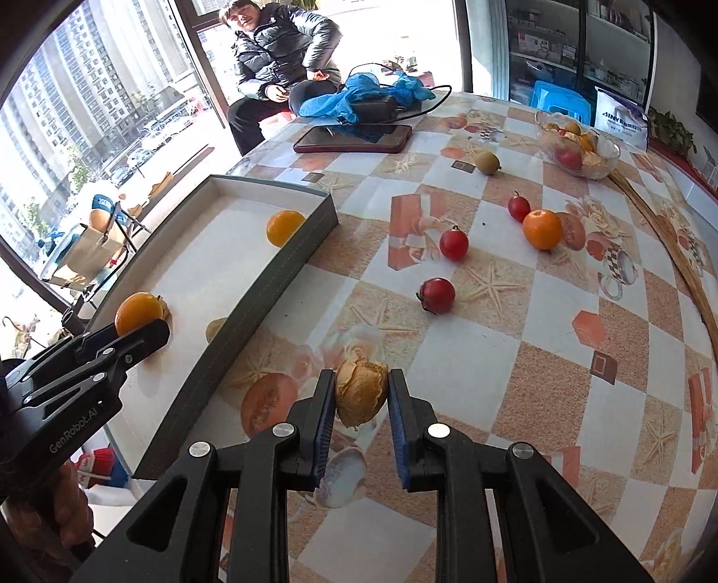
Please report the distance between the lens and the loose orange located at (542, 228). A rough figure will do. Use a full sentence.
The range from the camera to the loose orange located at (542, 228) is 177 mm.
The patterned table located at (516, 313) nearer to the lens than the surface at (265, 125)?
yes
What depth would a depth sensor at the camera report for the surface at (431, 98)? A rough figure will do. Use a full sentence.
The surface at (431, 98) is at a depth of 344 mm.
The phone located at (355, 138): more than 100 mm from the lens or not?
yes
Camera-to-surface at (156, 330) range? A rough figure will do. Use a full sentence.
Relative to the camera, the surface at (156, 330) sits at a depth of 135 mm.
I want to know how far the surface at (380, 289) is from the camera. A rough figure will do. Use a full sentence.
From the viewpoint of this photo, the surface at (380, 289) is 203 mm away.
Which has the larger distance to the camera, the surface at (234, 154) or the surface at (425, 463)? Use a full sentence.
Of the two, the surface at (234, 154) and the surface at (425, 463), the farther is the surface at (234, 154).
